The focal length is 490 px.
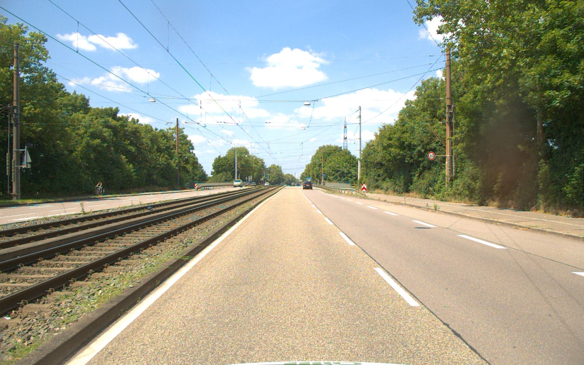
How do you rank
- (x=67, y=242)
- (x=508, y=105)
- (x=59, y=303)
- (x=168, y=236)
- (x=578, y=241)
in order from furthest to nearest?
(x=508, y=105) → (x=578, y=241) → (x=168, y=236) → (x=67, y=242) → (x=59, y=303)

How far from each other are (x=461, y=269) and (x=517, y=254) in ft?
8.93

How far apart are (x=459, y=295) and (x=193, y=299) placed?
12.0ft

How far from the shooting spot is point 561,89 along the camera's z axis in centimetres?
1919

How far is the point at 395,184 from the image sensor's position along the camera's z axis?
51435mm

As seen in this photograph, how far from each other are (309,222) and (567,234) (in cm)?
853

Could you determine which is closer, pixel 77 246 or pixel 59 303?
pixel 59 303

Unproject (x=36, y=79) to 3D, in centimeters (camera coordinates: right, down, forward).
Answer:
(-2169, -792, 4091)

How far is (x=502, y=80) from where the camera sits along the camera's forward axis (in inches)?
893

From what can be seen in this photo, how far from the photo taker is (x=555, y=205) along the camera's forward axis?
22.6 m

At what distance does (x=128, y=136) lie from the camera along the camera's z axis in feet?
229

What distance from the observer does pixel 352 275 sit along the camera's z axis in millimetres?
8092

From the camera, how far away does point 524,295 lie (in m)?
6.88

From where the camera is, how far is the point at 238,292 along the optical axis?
6.77 m

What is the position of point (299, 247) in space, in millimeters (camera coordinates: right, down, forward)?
(57, 1508, 11428)

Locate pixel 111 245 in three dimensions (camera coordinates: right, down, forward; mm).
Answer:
(-4446, 1511, 11811)

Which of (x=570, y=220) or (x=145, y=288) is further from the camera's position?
(x=570, y=220)

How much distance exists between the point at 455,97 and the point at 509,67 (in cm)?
1644

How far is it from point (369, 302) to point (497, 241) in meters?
8.42

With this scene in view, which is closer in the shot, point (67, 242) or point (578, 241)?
point (67, 242)

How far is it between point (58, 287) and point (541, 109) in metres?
21.0

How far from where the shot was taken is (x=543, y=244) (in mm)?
12801

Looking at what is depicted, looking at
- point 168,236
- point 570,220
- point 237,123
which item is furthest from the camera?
point 237,123
